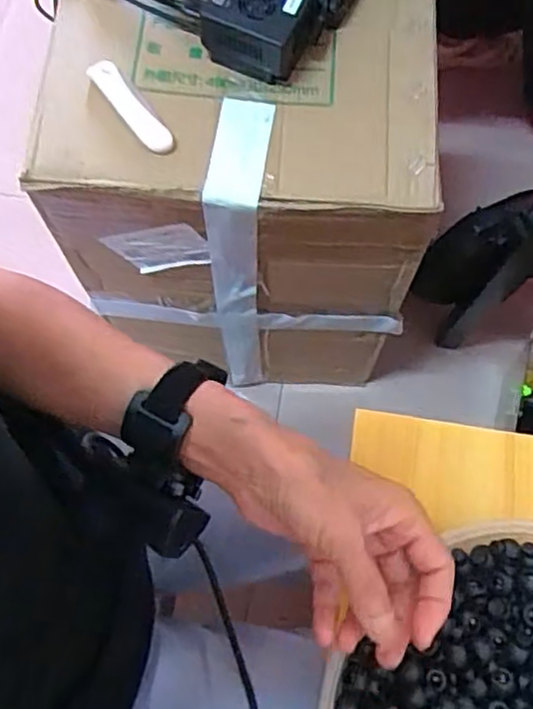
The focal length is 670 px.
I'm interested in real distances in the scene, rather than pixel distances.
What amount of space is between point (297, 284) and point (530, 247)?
0.26m

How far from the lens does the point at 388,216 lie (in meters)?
0.53

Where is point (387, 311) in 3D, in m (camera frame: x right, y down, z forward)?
(0.131, -0.047, 0.718)

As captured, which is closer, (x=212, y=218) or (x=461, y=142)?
(x=212, y=218)

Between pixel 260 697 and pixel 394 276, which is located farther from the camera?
pixel 394 276

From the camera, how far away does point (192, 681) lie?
474 mm

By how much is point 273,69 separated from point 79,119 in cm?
16.1

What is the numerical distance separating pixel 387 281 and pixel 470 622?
0.35 m

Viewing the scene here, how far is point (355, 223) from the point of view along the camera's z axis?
544 millimetres

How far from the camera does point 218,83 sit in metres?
0.56

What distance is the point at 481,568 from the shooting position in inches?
15.42

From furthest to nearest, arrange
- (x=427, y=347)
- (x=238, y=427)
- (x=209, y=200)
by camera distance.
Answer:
(x=427, y=347) > (x=209, y=200) > (x=238, y=427)

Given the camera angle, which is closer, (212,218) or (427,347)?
(212,218)

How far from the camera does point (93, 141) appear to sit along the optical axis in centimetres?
53.2

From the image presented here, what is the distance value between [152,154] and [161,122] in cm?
2.6

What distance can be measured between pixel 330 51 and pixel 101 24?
7.74 inches

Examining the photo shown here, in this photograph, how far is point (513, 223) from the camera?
24.57 inches

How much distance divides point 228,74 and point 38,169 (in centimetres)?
17.4

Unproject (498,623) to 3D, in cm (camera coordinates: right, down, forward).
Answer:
(13.4, 15.5, 38.0)

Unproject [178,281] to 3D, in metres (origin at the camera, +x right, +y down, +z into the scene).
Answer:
(-0.089, -0.075, 0.680)

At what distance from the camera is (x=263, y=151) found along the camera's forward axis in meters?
0.54

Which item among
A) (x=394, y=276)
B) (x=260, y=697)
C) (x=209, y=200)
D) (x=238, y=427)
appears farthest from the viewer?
(x=394, y=276)

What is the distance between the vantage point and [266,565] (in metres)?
0.51
